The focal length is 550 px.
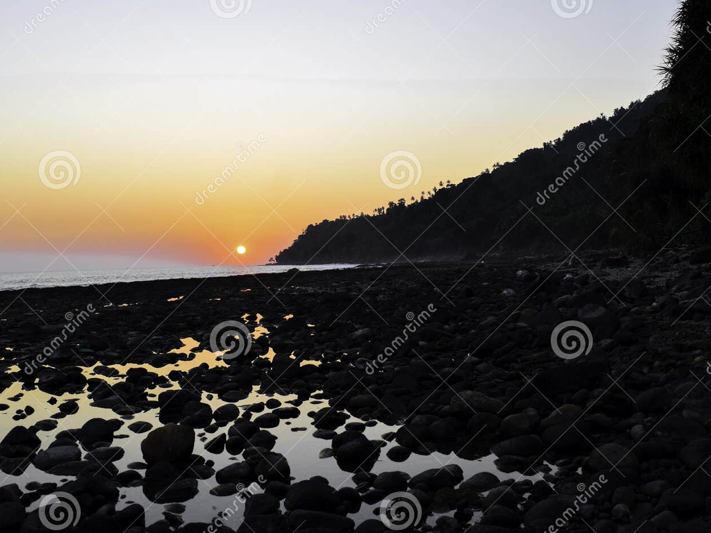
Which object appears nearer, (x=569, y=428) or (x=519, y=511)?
(x=519, y=511)

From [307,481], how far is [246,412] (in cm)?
343

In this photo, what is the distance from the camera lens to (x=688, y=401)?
8.20m

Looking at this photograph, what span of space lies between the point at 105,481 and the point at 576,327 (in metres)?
10.7

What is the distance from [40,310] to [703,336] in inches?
1090

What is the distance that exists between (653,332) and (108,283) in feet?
158

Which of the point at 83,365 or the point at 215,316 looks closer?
the point at 83,365

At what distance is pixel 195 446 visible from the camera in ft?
24.7

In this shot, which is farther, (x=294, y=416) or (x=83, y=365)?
(x=83, y=365)

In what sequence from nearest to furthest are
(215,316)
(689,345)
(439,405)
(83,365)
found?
(439,405) → (689,345) → (83,365) → (215,316)

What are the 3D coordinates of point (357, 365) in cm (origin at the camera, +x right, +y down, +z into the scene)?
(2, 221, 1230)

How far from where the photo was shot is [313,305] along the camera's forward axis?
2568 cm

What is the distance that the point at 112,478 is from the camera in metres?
6.39

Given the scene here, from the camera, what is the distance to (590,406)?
27.1 feet

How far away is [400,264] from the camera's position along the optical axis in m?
79.8

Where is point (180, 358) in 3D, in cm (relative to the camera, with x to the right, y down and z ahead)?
(-459, 242, 1404)

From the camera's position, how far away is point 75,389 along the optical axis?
10.9 metres

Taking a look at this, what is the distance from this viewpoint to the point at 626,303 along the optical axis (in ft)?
55.0

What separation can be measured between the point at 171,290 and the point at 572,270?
27.6 meters

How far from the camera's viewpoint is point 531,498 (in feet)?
19.1

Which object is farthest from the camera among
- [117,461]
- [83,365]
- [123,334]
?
[123,334]

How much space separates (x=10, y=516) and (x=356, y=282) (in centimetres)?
3769

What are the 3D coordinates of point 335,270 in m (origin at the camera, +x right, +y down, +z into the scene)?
(-2.83, 0.58, 75.62)
